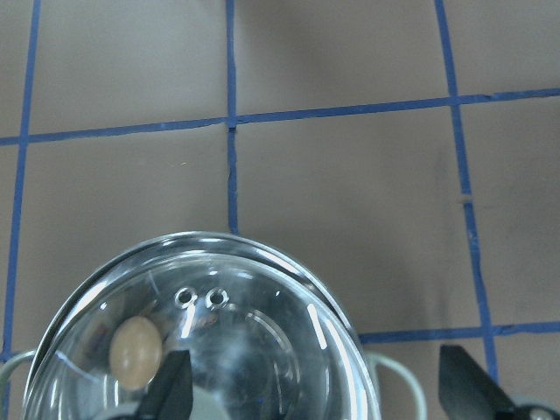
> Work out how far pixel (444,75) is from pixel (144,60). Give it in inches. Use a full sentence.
Measured in 3D, the distance from pixel (444,75) to pixel (144,60) is 13 in.
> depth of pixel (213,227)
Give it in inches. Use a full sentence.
Pixel (213,227) sits 17 in from the camera.
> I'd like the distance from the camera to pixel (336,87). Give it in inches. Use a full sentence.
The distance from the camera to pixel (336,87) is 18 in.
